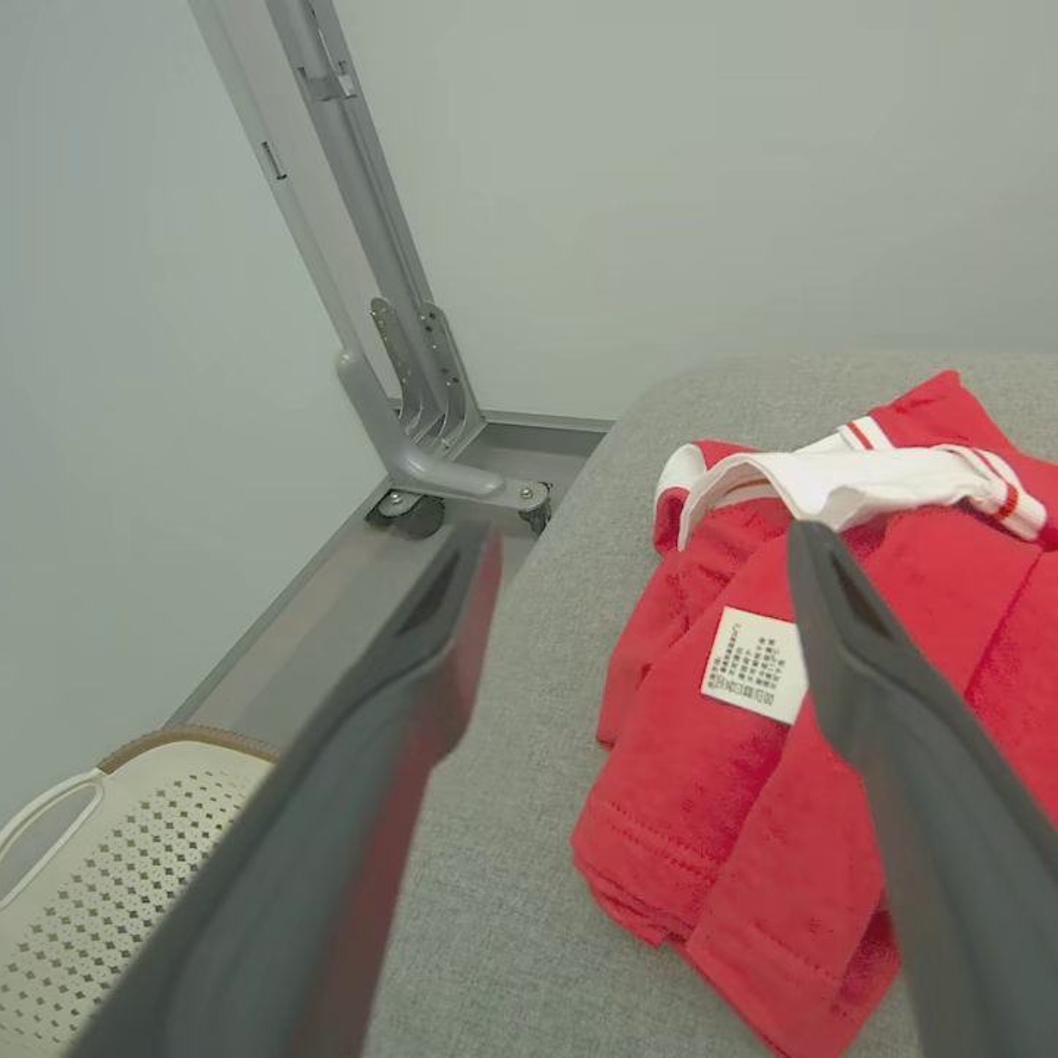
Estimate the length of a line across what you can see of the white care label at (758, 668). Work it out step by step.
Physical size ≈ 2.6 cm
Endpoints: (746, 709), (774, 619)
Size in pixels = √((774 − 746)² + (709 − 619)²) = 94 px
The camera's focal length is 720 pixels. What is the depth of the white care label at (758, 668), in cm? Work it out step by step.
Depth = focal length × physical size ÷ size in pixels = 720 × 2.6 ÷ 94 = 19.9 cm
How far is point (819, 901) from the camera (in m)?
0.156
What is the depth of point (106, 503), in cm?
57.9
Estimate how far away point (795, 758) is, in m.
0.173
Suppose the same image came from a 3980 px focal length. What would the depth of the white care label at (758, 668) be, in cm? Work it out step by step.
Depth = focal length × physical size ÷ size in pixels = 3980 × 2.6 ÷ 94 = 110.1 cm
